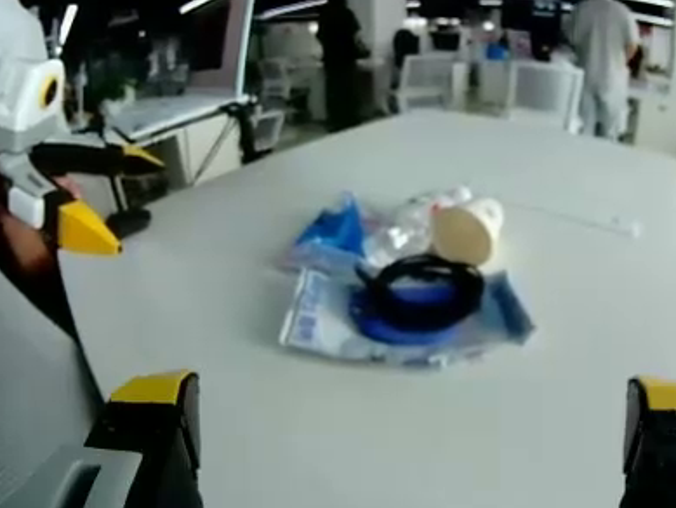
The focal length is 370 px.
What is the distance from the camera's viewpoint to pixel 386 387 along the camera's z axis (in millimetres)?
269

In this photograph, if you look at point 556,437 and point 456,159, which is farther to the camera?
point 456,159

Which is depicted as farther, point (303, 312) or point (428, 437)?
point (303, 312)

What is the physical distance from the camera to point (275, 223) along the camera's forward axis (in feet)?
1.70

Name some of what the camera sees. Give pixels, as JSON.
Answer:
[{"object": "ring", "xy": [419, 291]}]

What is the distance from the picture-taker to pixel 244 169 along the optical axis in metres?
0.74

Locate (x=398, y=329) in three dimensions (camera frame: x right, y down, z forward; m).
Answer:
(0.049, 0.064, 0.301)

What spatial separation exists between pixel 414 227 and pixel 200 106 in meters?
0.51

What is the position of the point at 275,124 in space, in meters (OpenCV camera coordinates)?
(-0.440, -0.847, 2.333)

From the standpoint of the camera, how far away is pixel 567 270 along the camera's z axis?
0.35 metres

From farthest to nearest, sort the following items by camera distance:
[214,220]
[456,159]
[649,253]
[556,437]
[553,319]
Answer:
[456,159], [214,220], [649,253], [553,319], [556,437]

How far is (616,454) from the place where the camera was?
0.17 m

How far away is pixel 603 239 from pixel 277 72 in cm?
470.7

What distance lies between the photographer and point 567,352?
0.26 meters

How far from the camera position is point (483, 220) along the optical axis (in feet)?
1.18

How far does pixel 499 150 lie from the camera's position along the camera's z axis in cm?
73.0

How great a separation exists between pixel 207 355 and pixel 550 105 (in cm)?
223.1

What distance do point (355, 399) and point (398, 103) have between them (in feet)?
9.56
